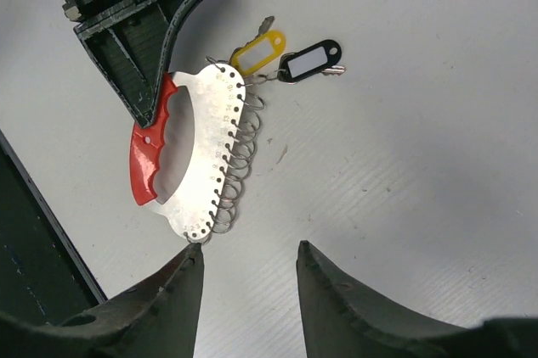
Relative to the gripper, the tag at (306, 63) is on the right.
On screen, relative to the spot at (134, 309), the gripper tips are higher.
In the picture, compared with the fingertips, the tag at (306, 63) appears higher.
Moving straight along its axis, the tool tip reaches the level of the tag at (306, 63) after 18.8 cm.
